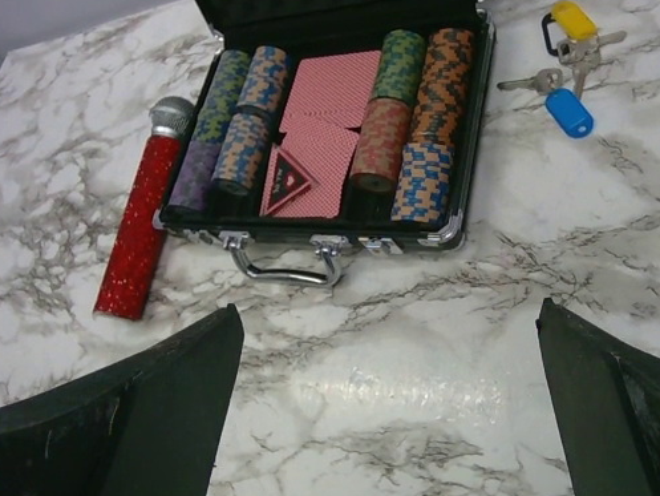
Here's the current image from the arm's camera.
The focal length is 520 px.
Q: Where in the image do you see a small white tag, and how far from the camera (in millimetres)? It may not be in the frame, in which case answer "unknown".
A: unknown
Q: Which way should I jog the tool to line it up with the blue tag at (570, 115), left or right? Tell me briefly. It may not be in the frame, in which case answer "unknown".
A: Looks like right.
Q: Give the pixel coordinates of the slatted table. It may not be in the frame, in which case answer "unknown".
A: unknown
